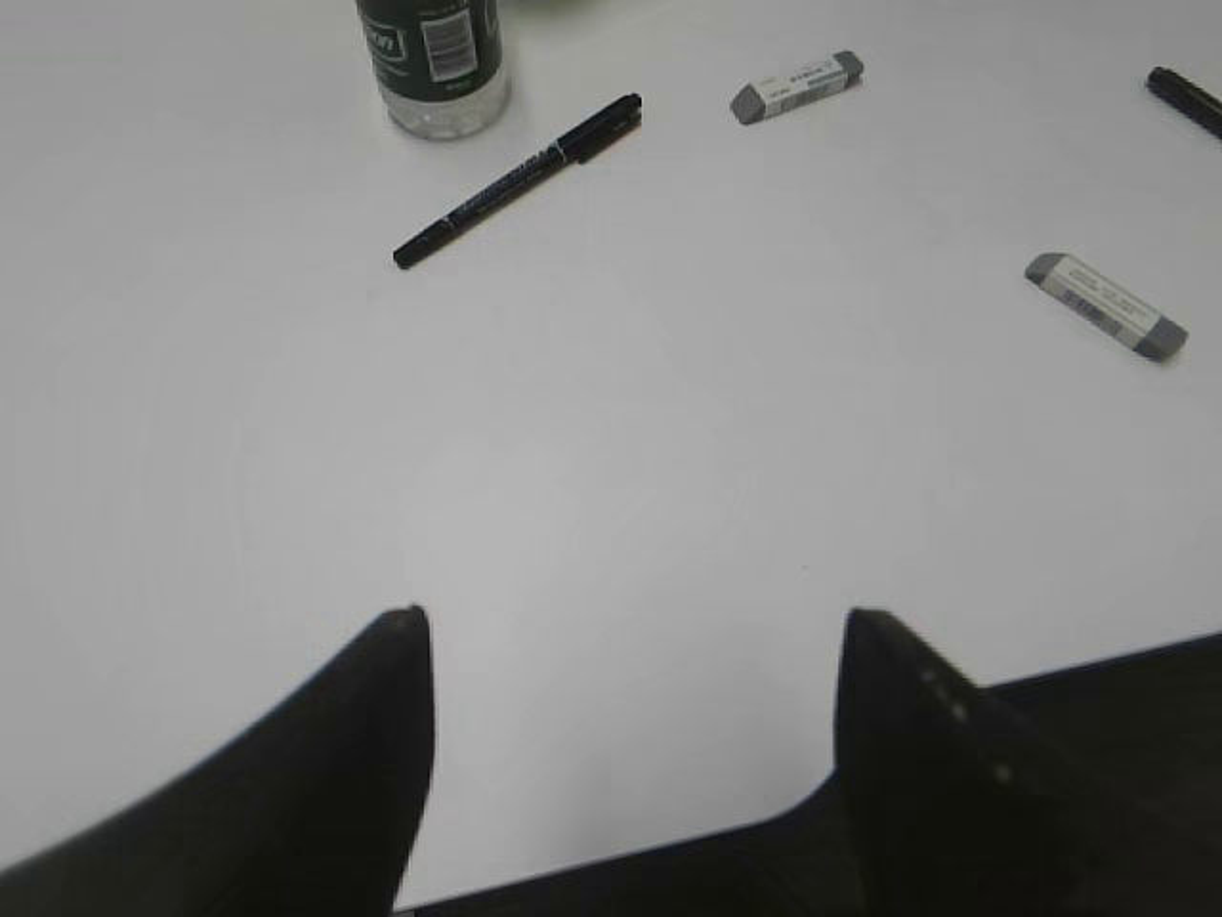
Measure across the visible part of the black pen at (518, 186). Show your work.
Actual size ~ 13.7 cm
Opposite edges: (400, 265), (640, 105)
Size in pixels = sqrt((640 - 400)**2 + (265 - 105)**2) = 288 px
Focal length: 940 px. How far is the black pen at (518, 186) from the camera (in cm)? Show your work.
Depth = focal length * actual size / size in pixels = 940 * 13.7 / 288 = 44.7 cm
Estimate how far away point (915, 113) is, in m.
0.454
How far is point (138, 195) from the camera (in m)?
0.430
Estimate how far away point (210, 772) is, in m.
0.081
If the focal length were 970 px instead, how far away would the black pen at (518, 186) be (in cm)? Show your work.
Depth = focal length * actual size / size in pixels = 970 * 13.7 / 288 = 46.1 cm
